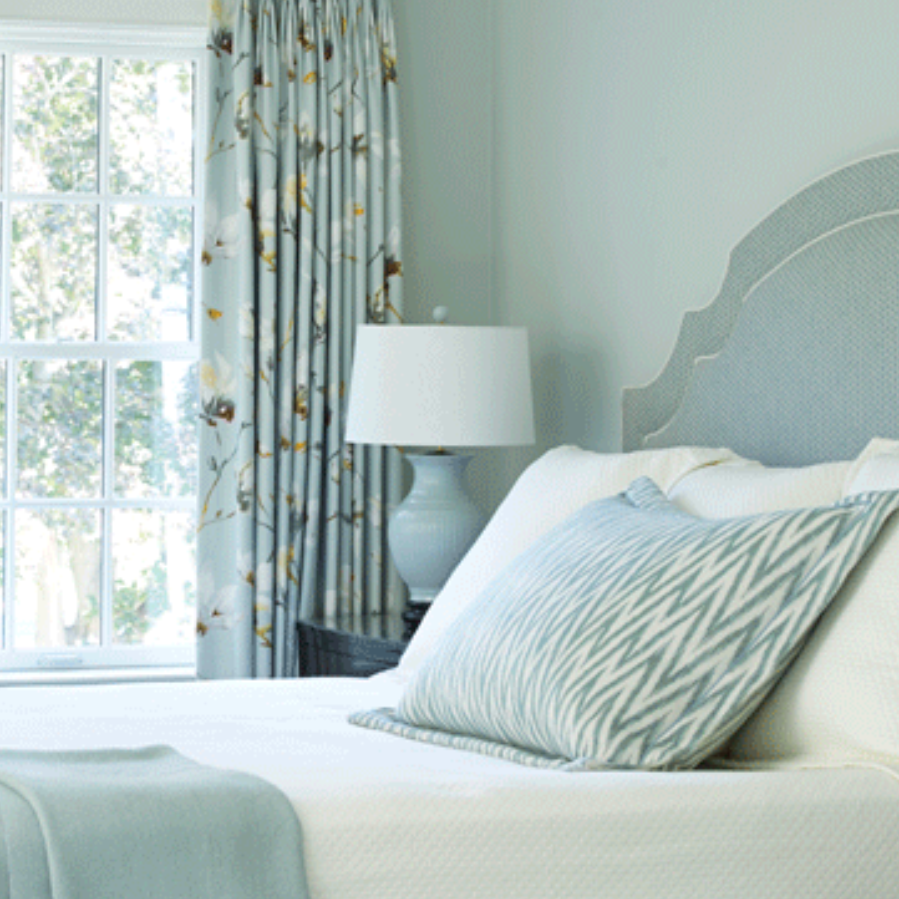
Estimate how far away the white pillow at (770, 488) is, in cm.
408.6
